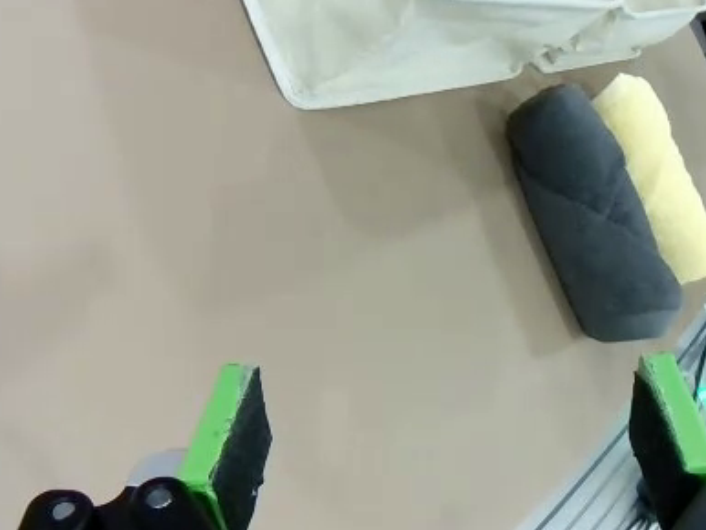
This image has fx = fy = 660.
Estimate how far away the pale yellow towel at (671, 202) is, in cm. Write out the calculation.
Physical size ≈ 22.3 cm
Edge pixels: (616, 77), (705, 277)
Apparent size = √((705 - 616)² + (277 - 77)²) = 219 px
Distance = focal length · physical size / apparent size = 660 · 22.3 / 219 = 67.2 cm
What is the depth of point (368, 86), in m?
0.464
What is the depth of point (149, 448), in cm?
28.6
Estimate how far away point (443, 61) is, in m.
0.487
